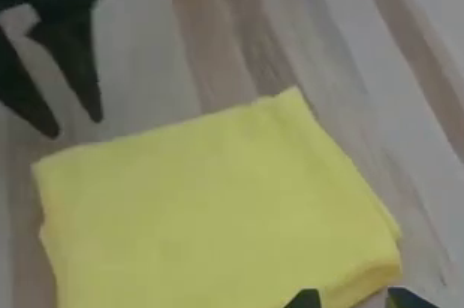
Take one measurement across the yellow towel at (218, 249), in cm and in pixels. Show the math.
True size ≈ 20.0 cm
Endpoints: (57, 292), (383, 206)
Apparent size = √((383 − 57)² + (292 − 206)²) = 337 px
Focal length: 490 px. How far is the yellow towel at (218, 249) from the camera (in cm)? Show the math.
Distance = focal length × true size ÷ apparent size = 490 × 20.0 ÷ 337 = 29.1 cm
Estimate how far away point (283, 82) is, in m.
0.38
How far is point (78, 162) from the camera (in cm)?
30.6
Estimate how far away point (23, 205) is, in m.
0.31
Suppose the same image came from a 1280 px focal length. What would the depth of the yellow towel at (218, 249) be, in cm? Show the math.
Distance = focal length × true size ÷ apparent size = 1280 × 20.0 ÷ 337 = 76.0 cm
